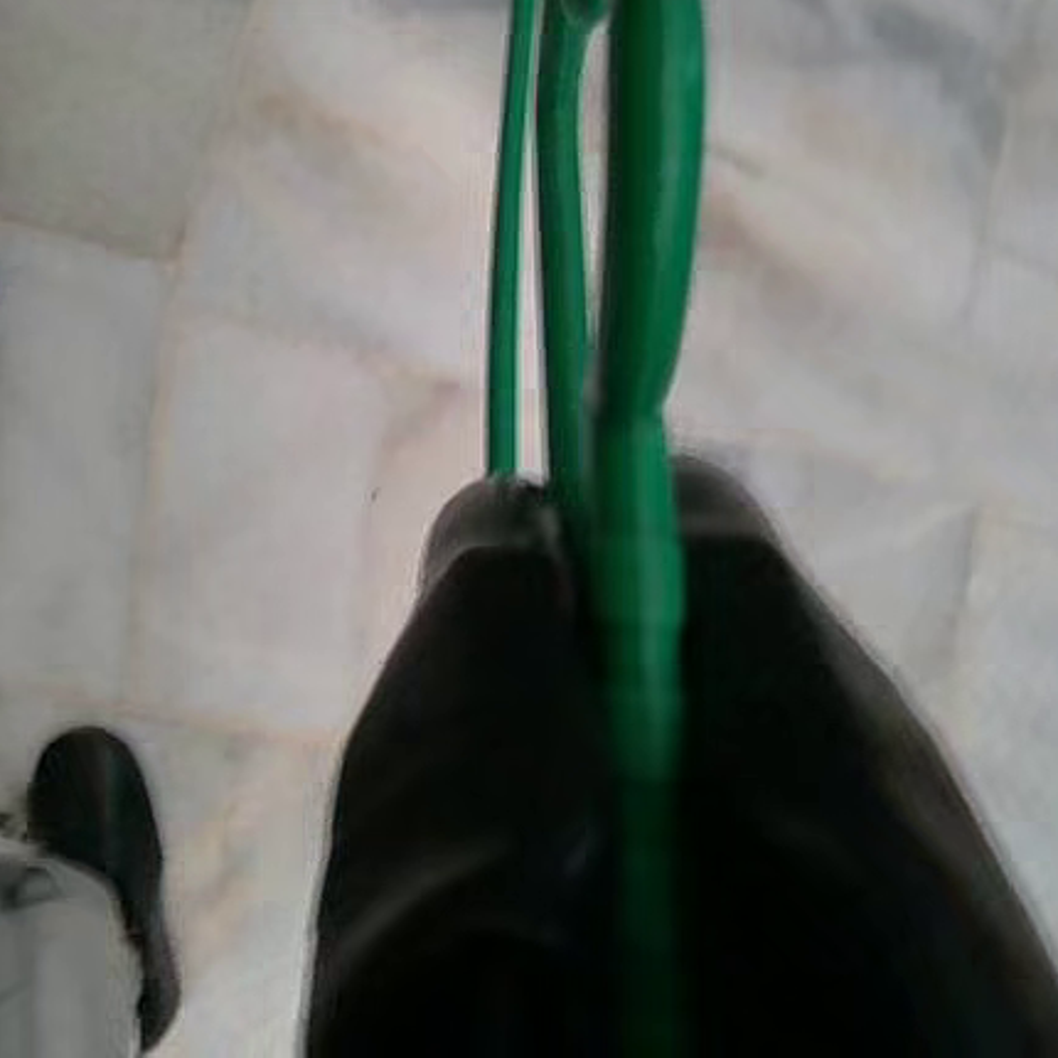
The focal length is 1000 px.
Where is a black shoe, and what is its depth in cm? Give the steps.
Position in the image: (89, 810)
Edge pixels: (54, 741), (179, 992)
Apparent span = √((179 − 54)² + (992 − 741)²) = 280 px
Actual span ≈ 17.2 cm
Distance from the camera = focal length × actual span ÷ apparent span = 1000 × 17.2 ÷ 280 = 61.4 cm
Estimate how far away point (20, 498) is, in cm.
62.0
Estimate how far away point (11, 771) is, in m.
0.608
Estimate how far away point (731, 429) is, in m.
0.696
